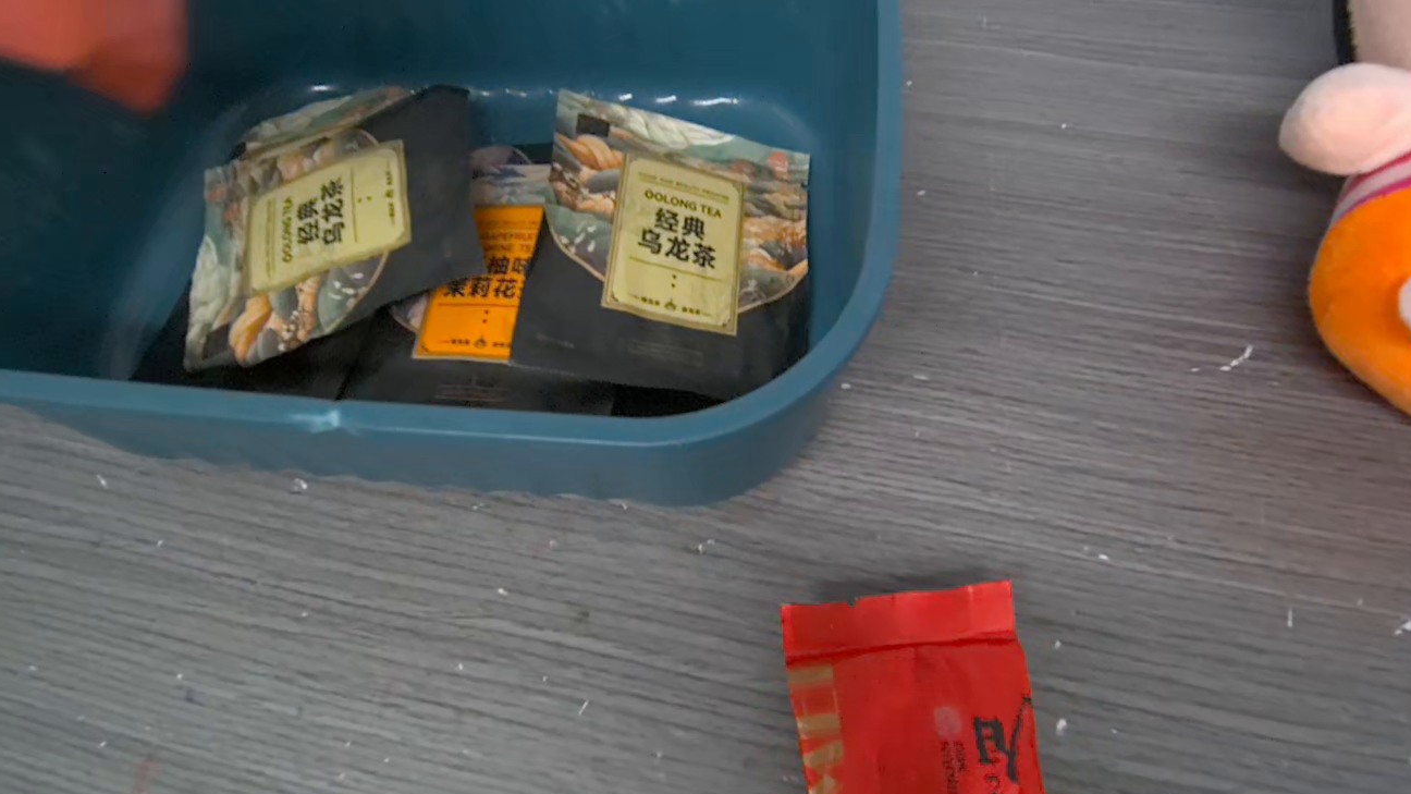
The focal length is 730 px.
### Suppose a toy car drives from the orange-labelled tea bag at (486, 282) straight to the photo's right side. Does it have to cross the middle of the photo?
Yes

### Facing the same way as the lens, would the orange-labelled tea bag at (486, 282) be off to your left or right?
Left

